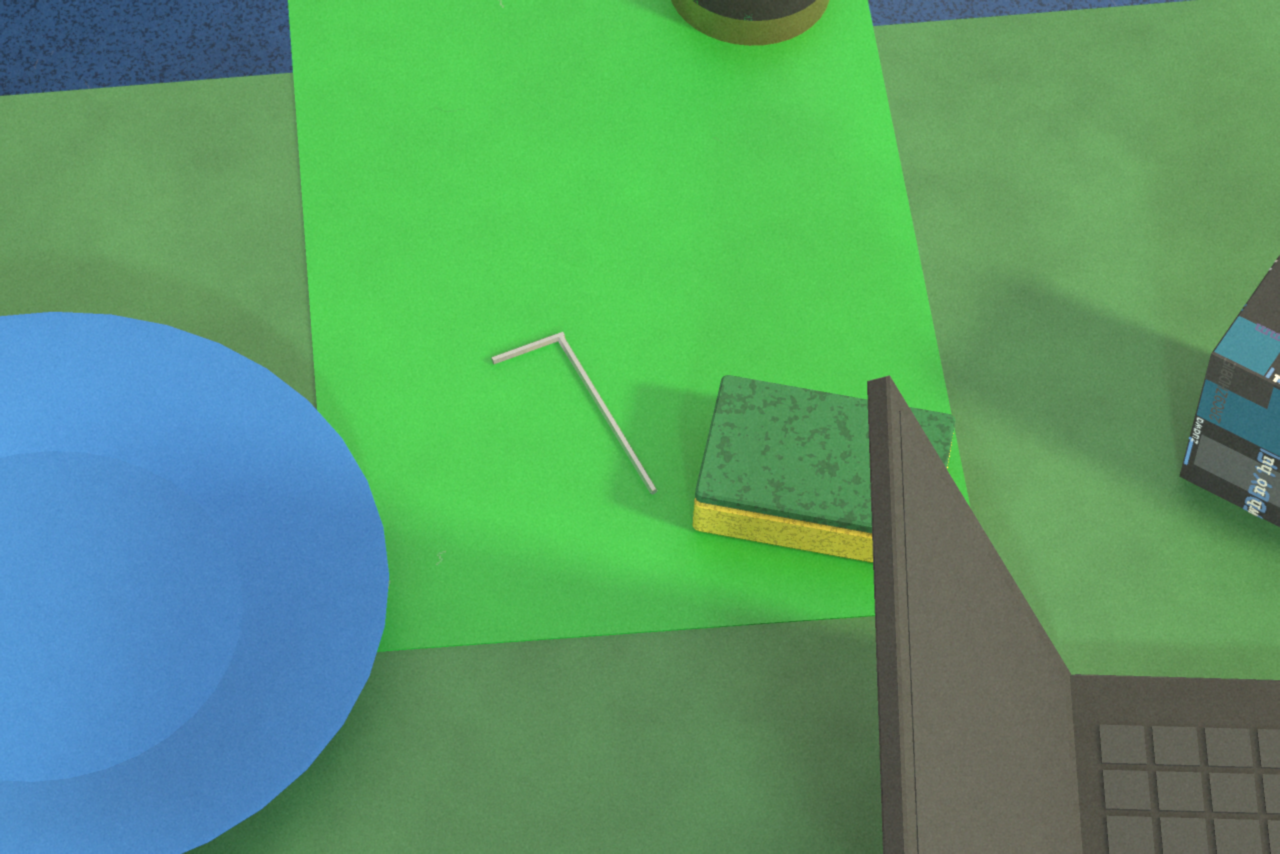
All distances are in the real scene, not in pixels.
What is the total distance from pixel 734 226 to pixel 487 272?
4.01 inches

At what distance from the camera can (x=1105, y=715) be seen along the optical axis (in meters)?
1.310

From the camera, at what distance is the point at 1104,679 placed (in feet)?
4.327

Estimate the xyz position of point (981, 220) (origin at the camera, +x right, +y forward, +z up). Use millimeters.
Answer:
(138, 1465, 83)

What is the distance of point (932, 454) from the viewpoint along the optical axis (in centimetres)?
121.0

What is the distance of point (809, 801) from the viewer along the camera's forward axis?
1297 millimetres

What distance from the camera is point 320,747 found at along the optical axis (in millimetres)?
1279

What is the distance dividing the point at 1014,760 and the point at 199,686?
11.85 inches

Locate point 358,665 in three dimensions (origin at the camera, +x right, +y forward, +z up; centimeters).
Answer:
(-10.1, 130.1, -8.5)

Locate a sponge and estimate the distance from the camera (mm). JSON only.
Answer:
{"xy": [794, 467], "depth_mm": 1355}

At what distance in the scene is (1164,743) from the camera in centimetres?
130.2

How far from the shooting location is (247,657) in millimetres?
1319

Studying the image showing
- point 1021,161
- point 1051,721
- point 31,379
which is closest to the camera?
point 1051,721

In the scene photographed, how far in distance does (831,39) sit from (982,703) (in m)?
0.416

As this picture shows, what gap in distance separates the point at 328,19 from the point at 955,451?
1.092 ft

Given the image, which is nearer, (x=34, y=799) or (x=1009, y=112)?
(x=34, y=799)

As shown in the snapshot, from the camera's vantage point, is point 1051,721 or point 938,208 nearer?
point 1051,721

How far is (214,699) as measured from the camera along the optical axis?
1.309 meters
